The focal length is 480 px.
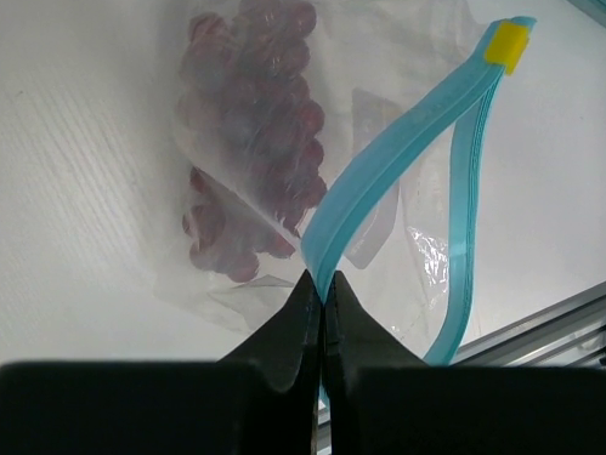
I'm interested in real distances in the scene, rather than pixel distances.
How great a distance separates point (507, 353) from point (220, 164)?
32.8 centimetres

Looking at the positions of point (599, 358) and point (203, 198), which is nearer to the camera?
point (203, 198)

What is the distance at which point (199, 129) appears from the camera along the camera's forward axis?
0.276 metres

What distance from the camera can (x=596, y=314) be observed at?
0.451 meters

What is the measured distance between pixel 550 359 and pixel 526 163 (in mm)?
216

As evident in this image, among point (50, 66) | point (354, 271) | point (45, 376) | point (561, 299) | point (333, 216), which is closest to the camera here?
point (45, 376)

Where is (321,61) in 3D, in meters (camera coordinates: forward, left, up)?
(0.287, -0.011, 0.101)

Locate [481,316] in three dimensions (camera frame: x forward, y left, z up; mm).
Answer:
(408, -157, -78)

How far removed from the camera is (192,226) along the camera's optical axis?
302 millimetres

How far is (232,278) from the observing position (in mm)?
316

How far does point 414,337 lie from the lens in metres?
0.389

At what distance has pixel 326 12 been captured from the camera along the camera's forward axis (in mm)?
281

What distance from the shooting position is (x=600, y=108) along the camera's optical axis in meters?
0.360

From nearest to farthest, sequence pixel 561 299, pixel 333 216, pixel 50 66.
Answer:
pixel 333 216 → pixel 50 66 → pixel 561 299

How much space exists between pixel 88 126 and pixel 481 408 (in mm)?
284

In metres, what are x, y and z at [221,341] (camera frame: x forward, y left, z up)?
(0.349, 0.059, -0.083)

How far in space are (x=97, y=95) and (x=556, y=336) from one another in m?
0.441

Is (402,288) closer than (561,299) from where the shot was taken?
Yes

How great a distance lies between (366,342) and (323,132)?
22.0cm

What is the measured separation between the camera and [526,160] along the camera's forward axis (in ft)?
1.180

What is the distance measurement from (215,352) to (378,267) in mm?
135

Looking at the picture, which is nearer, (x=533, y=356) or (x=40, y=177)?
(x=40, y=177)

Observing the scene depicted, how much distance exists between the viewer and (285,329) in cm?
9.6
